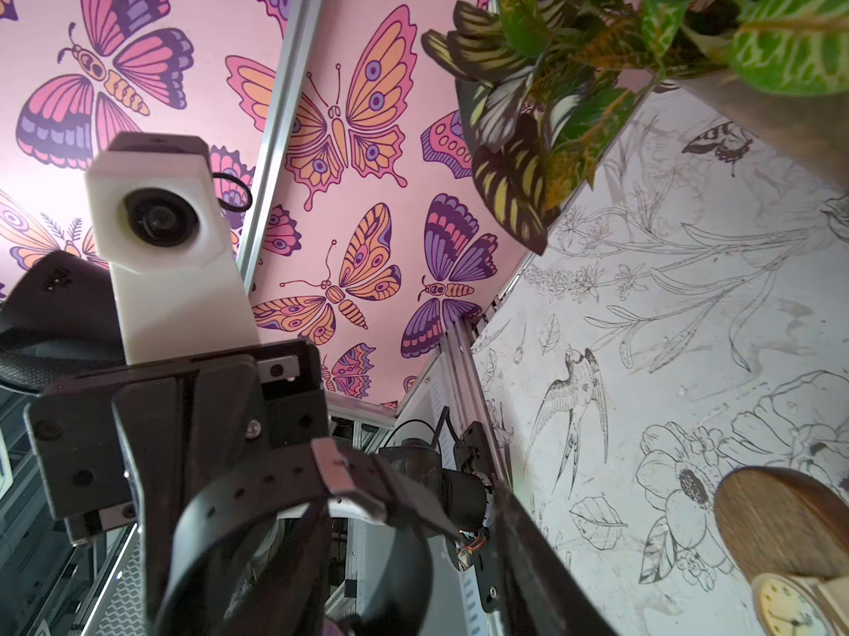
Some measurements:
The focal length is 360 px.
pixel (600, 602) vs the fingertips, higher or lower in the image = lower
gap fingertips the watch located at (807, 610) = 6.6 inches
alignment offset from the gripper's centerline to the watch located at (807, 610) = 6.0 inches right, then 2.8 inches down
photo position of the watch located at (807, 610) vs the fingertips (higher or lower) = lower
